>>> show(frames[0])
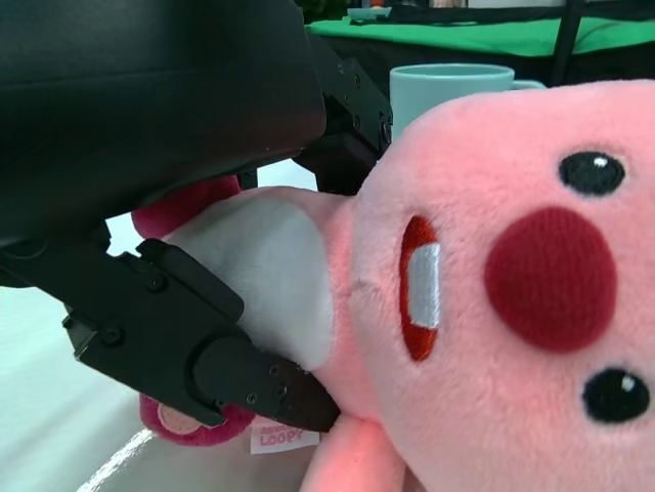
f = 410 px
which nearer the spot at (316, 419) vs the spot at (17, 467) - The spot at (316, 419).
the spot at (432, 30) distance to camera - 76.7 centimetres.
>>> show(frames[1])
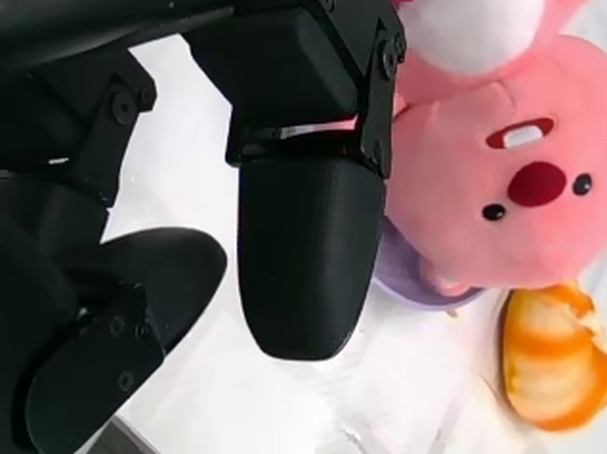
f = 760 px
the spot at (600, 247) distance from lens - 33.9 centimetres.
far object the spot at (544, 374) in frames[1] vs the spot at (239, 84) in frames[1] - The spot at (544, 374) in frames[1].
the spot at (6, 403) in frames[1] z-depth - 8.8 centimetres.
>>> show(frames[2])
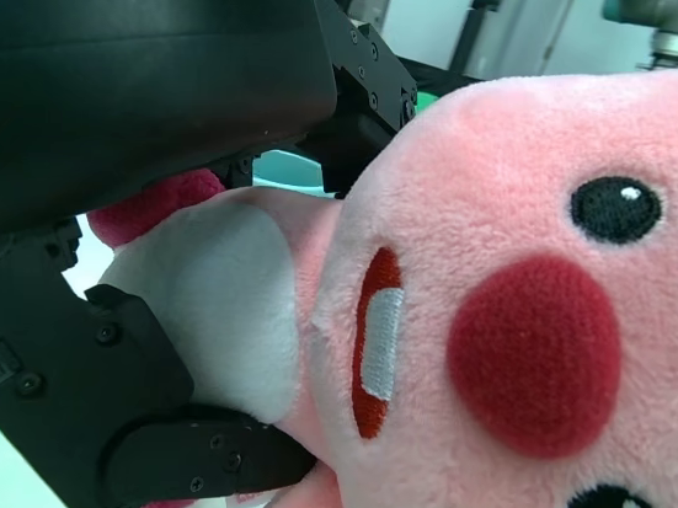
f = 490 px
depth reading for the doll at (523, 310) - 5.8 centimetres.
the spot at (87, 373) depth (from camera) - 7.7 centimetres.
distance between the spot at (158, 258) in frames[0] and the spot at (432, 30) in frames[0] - 83.2 centimetres.
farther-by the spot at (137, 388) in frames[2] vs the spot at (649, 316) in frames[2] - 2.8 centimetres.
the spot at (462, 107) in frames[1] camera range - 30.7 centimetres.
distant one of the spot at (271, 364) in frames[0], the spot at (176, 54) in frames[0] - The spot at (271, 364) in frames[0].
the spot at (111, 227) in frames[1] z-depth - 27.7 centimetres.
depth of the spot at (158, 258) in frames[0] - 8.1 centimetres.
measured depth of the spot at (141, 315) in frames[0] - 7.7 centimetres.
